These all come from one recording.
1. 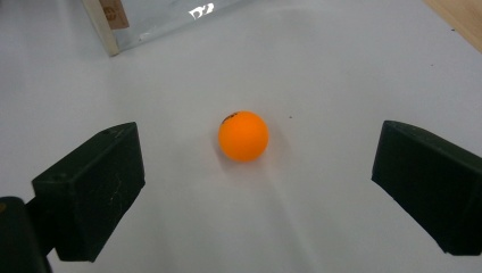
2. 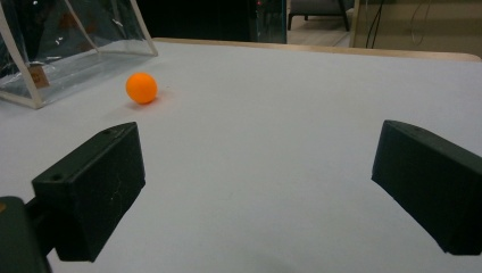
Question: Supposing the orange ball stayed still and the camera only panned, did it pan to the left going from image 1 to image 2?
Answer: no

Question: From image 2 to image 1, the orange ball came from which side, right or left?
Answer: left

